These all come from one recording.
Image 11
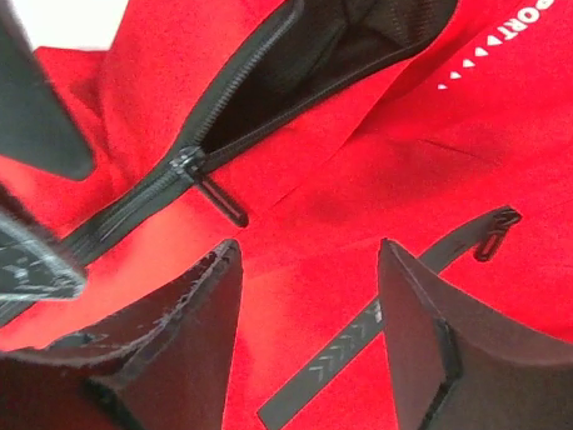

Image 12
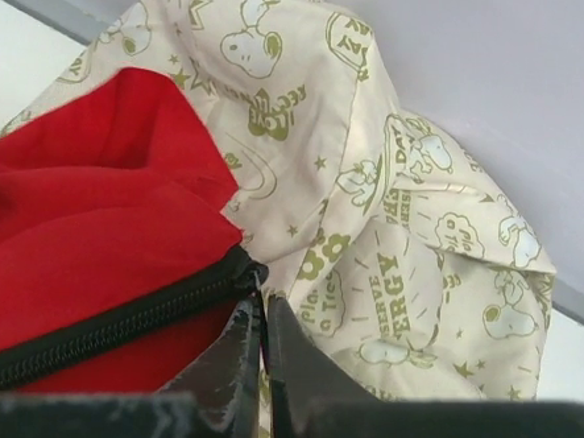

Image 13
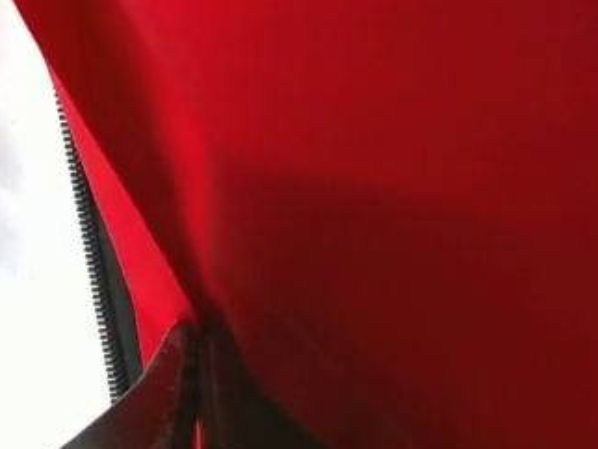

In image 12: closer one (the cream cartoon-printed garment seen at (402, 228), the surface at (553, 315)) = cream cartoon-printed garment seen at (402, 228)
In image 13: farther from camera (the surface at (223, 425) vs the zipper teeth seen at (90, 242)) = zipper teeth seen at (90, 242)
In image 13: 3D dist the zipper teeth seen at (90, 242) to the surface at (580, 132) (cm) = 10
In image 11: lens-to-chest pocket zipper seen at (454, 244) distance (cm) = 24
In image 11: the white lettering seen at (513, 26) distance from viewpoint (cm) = 22
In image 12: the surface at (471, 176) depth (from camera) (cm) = 35
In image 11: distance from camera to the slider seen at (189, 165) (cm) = 17
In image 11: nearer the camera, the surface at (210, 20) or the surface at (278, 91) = surface at (210, 20)
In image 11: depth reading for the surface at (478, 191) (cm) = 24
